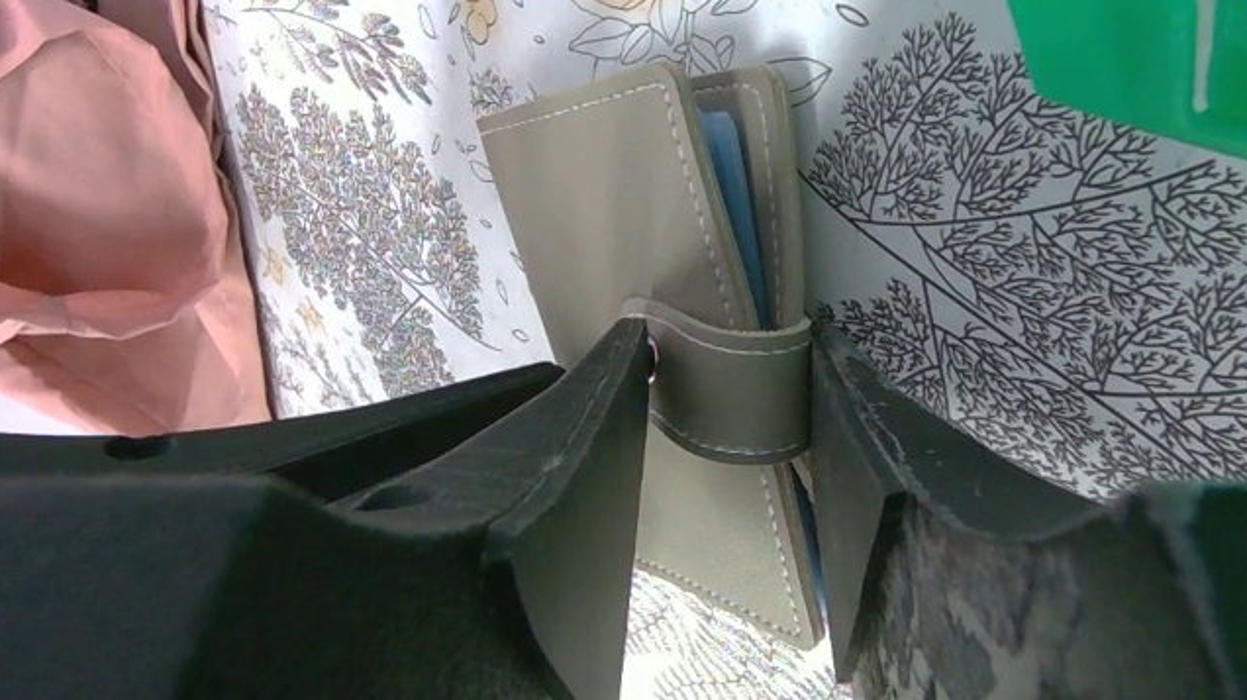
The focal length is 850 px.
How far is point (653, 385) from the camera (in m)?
0.15
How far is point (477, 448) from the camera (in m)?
0.09
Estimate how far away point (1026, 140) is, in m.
0.12
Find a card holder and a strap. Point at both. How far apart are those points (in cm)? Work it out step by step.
Card holder: at (597, 151), depth: about 15.0 cm
Strap: at (730, 387), depth: about 13.7 cm
Offset across the image: about 4.6 cm
Depth offset = 15.0 - 13.7 = 1.3 cm
Distance = sqrt(offset across the image^2 + depth offset^2) = sqrt(4.6^2 + 1.3^2) = 4.8 cm
